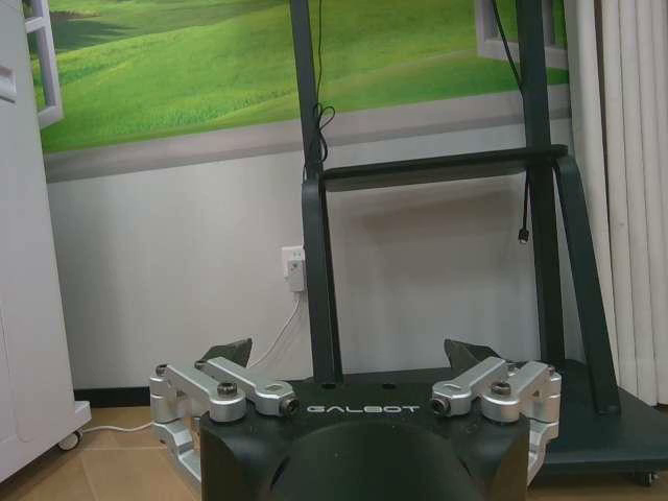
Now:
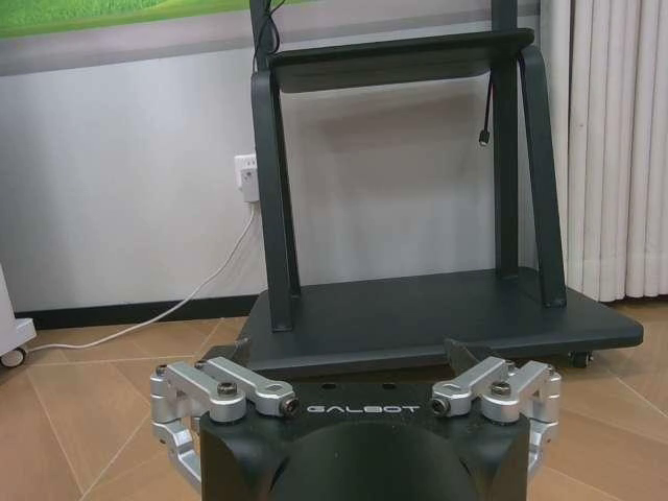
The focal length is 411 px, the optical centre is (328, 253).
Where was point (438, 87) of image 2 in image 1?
[476, 184]
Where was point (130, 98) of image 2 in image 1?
[190, 196]
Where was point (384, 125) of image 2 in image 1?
[424, 220]
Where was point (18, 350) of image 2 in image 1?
[75, 433]
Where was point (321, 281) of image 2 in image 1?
[363, 369]
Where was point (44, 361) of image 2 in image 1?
[96, 445]
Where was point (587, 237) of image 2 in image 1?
[637, 335]
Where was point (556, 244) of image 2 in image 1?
[605, 348]
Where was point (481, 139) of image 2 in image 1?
[521, 237]
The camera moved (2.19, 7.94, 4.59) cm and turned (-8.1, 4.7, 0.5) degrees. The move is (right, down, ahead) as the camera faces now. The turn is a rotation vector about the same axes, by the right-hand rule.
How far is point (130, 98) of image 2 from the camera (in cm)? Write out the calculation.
Match in image 1: (190, 196)
Lens distortion: small
With the camera's turn undone = (190, 196) rotated by (8.1, -4.7, -0.5) degrees = (146, 134)
Parallax in y = 134 - 98 = 36 px
Pixels from centre = 134 - 253 = -119 px
Depth = (focal length · move down - pixels from centre · move ahead) / parallax = (411 · 7.94 - (-119) · 4.59) / 36 = (3263.34 - (-546.21)) / 36 = 3809.55 / 36 = 105.8 cm
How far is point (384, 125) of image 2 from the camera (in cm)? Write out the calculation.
Match in image 1: (424, 220)
Lens distortion: small
With the camera's turn undone = (424, 220) rotated by (8.1, -4.7, -0.5) degrees = (390, 161)
Parallax in y = 161 - 125 = 36 px
Pixels from centre = 161 - 253 = -92 px
Depth = (focal length · move down - pixels from centre · move ahead) / parallax = (411 · 7.94 - (-92) · 4.59) / 36 = (3263.34 - (-422.28)) / 36 = 3685.62 / 36 = 102.4 cm
